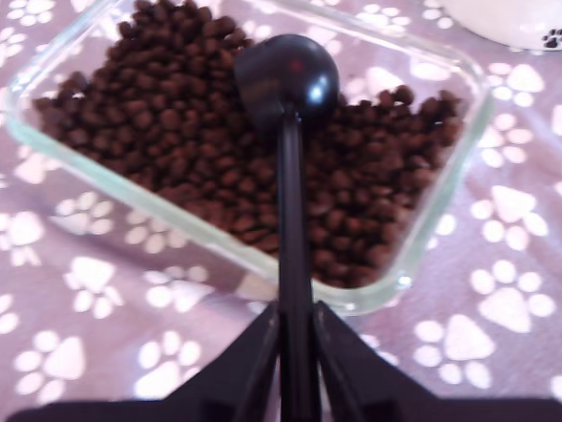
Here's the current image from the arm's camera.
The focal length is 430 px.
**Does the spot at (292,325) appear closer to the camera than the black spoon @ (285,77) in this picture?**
Yes

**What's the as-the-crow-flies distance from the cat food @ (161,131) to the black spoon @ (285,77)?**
~6.5 centimetres

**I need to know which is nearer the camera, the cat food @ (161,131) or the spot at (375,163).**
The spot at (375,163)

